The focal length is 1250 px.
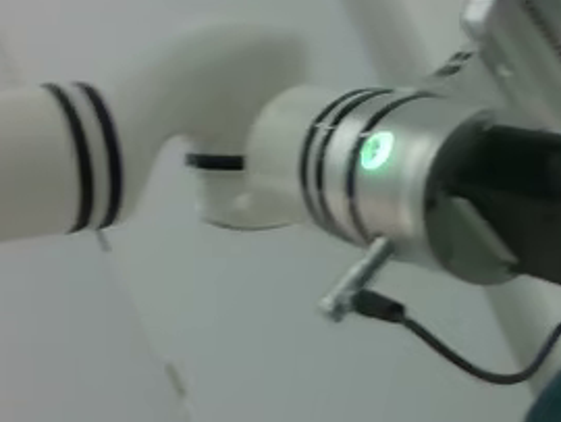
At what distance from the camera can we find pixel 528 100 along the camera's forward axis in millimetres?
465

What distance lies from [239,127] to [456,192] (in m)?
0.162

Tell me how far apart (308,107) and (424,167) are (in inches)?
3.48

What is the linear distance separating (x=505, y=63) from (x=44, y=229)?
0.671ft

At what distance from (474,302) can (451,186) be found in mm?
1001

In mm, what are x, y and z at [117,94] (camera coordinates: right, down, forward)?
(-66, -47, 538)

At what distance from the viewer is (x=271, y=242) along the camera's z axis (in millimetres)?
1424

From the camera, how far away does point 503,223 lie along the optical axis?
1.344 ft

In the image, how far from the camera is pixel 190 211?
1.433 meters

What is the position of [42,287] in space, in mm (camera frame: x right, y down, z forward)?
(-265, 88, 1451)

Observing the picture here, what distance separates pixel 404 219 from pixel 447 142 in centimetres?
3.0

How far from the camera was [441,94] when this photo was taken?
1.471 ft

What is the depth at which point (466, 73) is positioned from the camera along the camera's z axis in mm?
459

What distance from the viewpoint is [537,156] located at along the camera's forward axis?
391 mm

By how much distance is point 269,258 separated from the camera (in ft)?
4.677

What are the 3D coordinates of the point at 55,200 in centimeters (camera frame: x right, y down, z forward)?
(-9.1, -0.4, 52.9)

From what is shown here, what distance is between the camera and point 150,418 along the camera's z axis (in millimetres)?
1443
